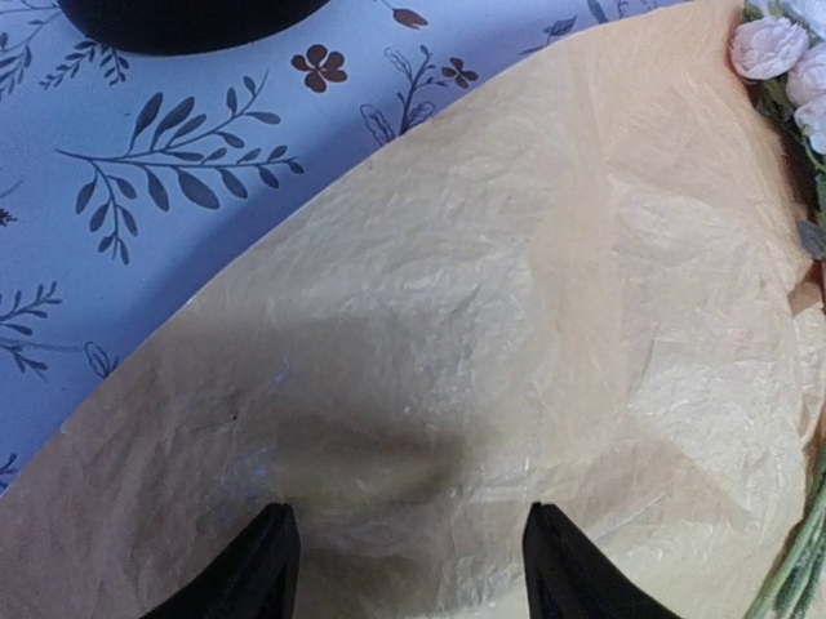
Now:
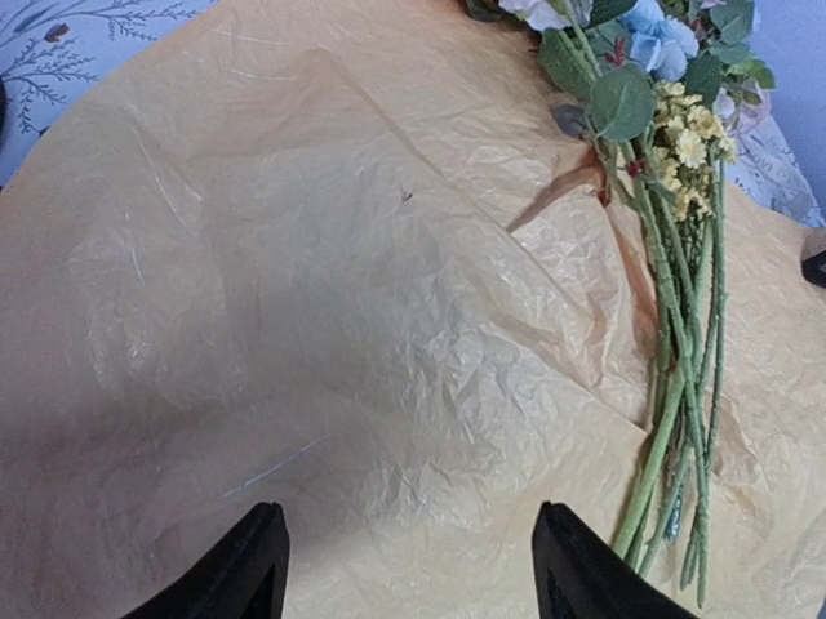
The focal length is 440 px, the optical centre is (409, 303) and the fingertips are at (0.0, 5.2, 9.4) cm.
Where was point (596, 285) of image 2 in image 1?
[809, 390]
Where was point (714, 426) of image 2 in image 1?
out of view
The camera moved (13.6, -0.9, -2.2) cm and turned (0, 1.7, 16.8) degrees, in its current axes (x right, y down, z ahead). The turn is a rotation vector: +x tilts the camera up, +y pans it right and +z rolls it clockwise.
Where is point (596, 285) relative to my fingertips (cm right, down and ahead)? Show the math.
Same point in image 1: (809, 390)
Lens distortion: too large to triangulate
Depth by eye: about 20.4 cm
Right of the camera: about 9.3 cm
Down from the camera: about -0.9 cm
Offset = (right, down, depth) - fingertips = (9.3, -0.9, 20.4) - (0.0, 5.2, 9.4) = (9.3, -6.1, 11.0) cm
Between the fingers? no
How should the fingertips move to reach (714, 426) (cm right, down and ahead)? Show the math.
Same point in image 1: out of view, so can't triangulate
Depth by eye: about 19.3 cm
Right of the camera: about 16.5 cm
Down from the camera: about 6.6 cm
Offset = (right, down, depth) - fingertips = (16.5, 6.6, 19.3) - (0.0, 5.2, 9.4) = (16.5, 1.4, 9.9) cm
Between the fingers? no
